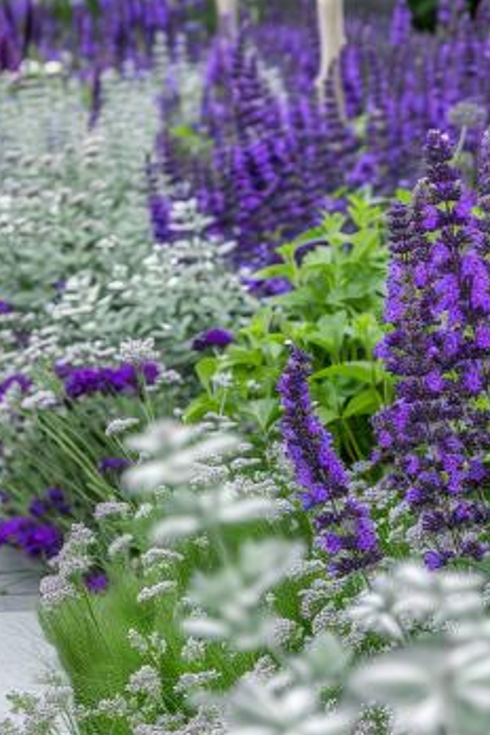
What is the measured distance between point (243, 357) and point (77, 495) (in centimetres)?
48

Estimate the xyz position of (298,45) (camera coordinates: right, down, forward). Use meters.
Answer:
(0.29, -1.73, 10.49)

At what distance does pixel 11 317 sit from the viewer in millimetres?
5081

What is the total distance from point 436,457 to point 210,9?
12700 millimetres

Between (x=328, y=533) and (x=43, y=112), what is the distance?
5.10 meters

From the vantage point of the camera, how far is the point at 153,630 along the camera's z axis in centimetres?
354

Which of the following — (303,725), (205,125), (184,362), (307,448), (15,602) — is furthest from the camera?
(205,125)

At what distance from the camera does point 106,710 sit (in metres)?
3.23

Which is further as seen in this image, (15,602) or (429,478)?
(15,602)

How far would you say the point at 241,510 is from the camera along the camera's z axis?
4.43 ft

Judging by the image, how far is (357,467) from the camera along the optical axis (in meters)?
3.60

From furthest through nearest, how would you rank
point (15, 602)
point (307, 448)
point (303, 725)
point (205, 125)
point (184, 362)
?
1. point (205, 125)
2. point (184, 362)
3. point (15, 602)
4. point (307, 448)
5. point (303, 725)

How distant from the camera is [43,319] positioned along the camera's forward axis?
221 inches

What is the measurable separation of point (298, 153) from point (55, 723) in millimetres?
2941

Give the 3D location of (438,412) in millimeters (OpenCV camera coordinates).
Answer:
(295, 69, 2993)

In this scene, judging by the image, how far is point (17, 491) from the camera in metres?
4.51

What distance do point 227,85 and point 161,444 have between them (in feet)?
18.0

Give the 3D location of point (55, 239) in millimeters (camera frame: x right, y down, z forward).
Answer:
(-580, -393, 6037)

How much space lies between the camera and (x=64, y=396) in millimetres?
4508

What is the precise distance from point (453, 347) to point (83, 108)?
5.70 meters

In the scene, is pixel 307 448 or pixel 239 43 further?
pixel 239 43

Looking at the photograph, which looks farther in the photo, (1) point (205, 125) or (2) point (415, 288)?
(1) point (205, 125)

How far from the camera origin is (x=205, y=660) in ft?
11.0
